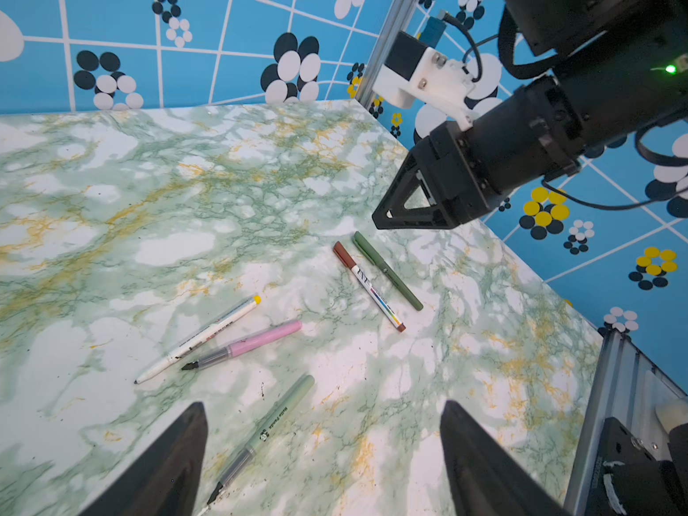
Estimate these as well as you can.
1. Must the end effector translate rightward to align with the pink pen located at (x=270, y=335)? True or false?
False.
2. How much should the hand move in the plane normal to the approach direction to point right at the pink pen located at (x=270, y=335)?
4.9 centimetres left / 12.4 centimetres down.
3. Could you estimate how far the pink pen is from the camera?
30.5 centimetres.
